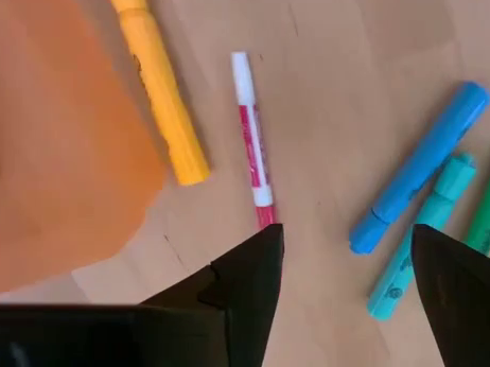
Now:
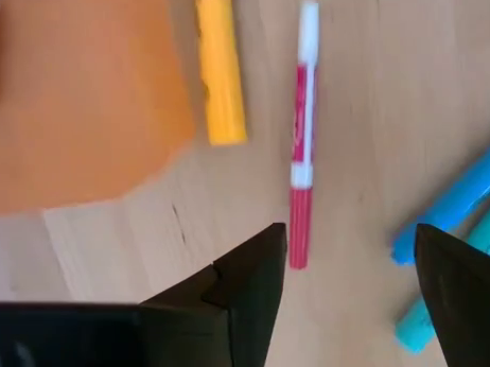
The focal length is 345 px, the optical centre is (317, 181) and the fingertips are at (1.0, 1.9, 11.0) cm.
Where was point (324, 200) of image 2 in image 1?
[287, 210]
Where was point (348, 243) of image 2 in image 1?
[314, 242]
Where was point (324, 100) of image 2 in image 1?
[268, 128]
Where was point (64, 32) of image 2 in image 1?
[36, 113]
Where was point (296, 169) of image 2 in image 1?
[257, 191]
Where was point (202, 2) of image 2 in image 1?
[145, 76]
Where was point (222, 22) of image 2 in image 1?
[166, 88]
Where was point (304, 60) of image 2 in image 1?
[244, 103]
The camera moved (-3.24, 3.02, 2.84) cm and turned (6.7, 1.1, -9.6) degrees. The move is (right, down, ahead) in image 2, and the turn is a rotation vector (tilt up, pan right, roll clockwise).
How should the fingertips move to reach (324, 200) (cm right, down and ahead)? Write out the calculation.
In image 1: (287, 210)
Lens distortion: small
Corrected for the turn = (287, 210) rotated by (-6.7, -1.1, 9.6) degrees = (272, 245)
Disparity in x = 272 - 324 = -52 px
Pixels from centre = 272 - 317 = -45 px
Depth = (focal length * move right - pixels from centre * move ahead) / disparity = (345 * (-3.24) - (-45) * 2.84) / (-52) = (-1117.8 - (-127.8)) / (-52) = -990 / (-52) = 19.0 cm
Right of the camera = (x - centre x) * depth / focal length = (324 - 317) * 19.0 / 345 = 0.4 cm
Down from the camera = (y - centre y) * depth / focal length = (200 - 181) * 19.0 / 345 = 1.0 cm
From the fingertips = (right, down, depth) - fingertips = (0.4, 1.0, 19.0) - (1.0, 1.9, 11.0) = (-0.6, -0.9, 8.0) cm
Between the fingers? no
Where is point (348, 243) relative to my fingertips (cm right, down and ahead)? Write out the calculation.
In image 1: (314, 242)
Lens distortion: small
Corrected for the turn = (314, 242) rotated by (-6.7, -1.1, 9.6) degrees = (293, 283)
Disparity in x = 293 - 348 = -55 px
Pixels from centre = 293 - 317 = -24 px
Depth = (focal length * move right - pixels from centre * move ahead) / disparity = (345 * (-3.24) - (-24) * 2.84) / (-55) = (-1117.8 - (-68.16)) / (-55) = -1049.64 / (-55) = 19.1 cm
Right of the camera = (x - centre x) * depth / focal length = (348 - 317) * 19.1 / 345 = 1.7 cm
Down from the camera = (y - centre y) * depth / focal length = (243 - 181) * 19.1 / 345 = 3.4 cm
From the fingertips = (right, down, depth) - fingertips = (1.7, 3.4, 19.1) - (1.0, 1.9, 11.0) = (0.7, 1.5, 8.1) cm
Between the fingers? no
